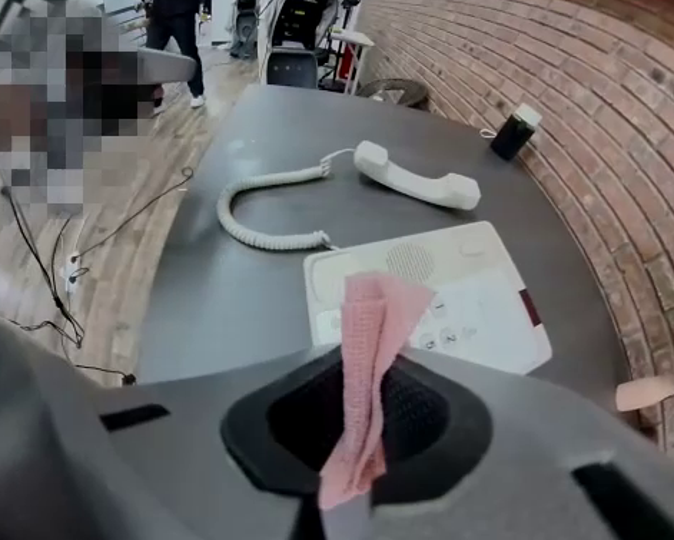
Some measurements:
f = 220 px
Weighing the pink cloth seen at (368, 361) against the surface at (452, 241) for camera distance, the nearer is the pink cloth seen at (368, 361).
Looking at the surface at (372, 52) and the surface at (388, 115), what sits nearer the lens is the surface at (388, 115).
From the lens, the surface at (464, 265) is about 189 mm away.
